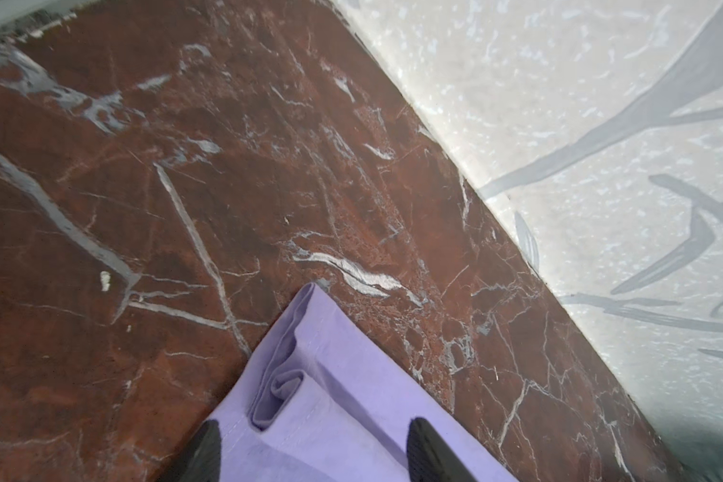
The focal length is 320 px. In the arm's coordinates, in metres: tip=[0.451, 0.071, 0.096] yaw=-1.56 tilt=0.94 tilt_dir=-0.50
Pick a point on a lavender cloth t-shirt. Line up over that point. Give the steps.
Lavender cloth t-shirt: at (315, 414)
Spot straight below the gripper: (217, 412)
Error right in the image ≈ 0.040 m
Error up in the image ≈ -0.001 m
Image right, in the arm's axes = (cos(yaw), sin(yaw)) = (cos(-1.56), sin(-1.56)) = (0.011, -1.000)
Image up, in the arm's axes = (-sin(yaw), cos(yaw)) = (1.000, 0.011)
Move = error right · image right + error up · image up = 0.040 · (0.011, -1.000) + (-0.001) · (1.000, 0.011) = (-0.001, -0.040) m
Goal = tip + move = (0.451, 0.071) + (-0.001, -0.040) = (0.450, 0.031) m
Length of the move = √((-0.001)² + (-0.040)²) = 0.040 m
Already lined up (within 0.02 m)? 0.040 ≥ 0.02, so no
